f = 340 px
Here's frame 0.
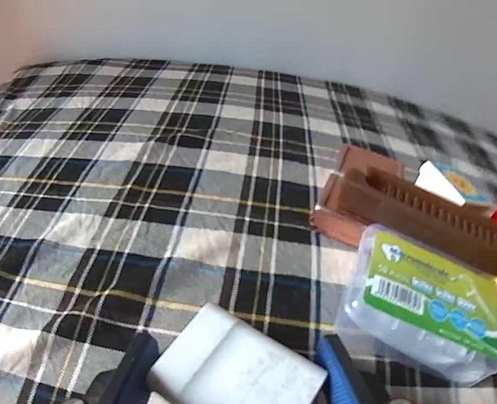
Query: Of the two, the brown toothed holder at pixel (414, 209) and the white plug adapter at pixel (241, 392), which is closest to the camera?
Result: white plug adapter
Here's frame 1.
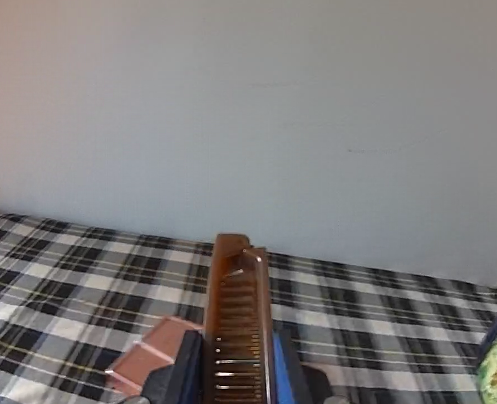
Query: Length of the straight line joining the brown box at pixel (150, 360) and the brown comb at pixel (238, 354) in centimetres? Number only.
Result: 11.6
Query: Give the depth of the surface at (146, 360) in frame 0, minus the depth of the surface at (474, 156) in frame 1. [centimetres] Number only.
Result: -26.8
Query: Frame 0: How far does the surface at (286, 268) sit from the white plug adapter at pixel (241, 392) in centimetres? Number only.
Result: 7.4
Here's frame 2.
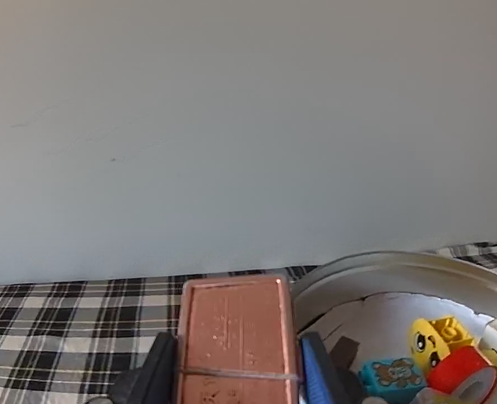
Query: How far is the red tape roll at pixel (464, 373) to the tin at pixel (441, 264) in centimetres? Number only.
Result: 15.5
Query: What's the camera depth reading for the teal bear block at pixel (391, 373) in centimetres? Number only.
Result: 18.3
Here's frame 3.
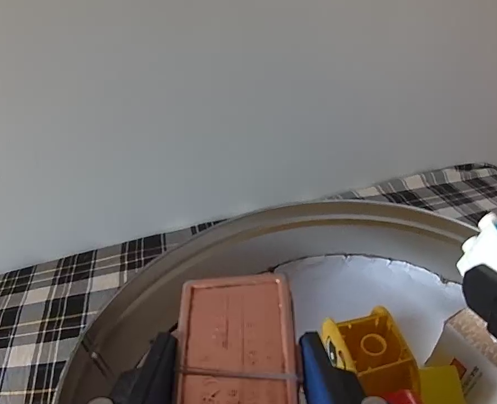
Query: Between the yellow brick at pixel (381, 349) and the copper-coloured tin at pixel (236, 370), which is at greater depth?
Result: yellow brick
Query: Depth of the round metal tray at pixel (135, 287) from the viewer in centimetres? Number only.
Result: 16.5
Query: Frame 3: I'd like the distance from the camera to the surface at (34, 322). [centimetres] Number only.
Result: 22.5
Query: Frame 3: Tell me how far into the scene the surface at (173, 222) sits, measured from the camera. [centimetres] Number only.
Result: 32.5
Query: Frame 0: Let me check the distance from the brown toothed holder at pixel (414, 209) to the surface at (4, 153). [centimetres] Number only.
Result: 26.0
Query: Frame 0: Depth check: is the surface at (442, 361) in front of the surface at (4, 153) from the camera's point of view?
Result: yes
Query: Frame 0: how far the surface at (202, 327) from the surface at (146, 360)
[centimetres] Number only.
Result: 2.0
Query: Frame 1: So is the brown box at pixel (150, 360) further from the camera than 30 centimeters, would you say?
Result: no
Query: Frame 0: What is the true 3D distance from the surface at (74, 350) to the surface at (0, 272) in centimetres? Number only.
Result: 6.1
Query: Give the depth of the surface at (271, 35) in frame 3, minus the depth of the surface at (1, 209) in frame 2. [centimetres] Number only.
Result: -4.6
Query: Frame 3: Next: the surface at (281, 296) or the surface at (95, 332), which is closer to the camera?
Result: surface at (281, 296)
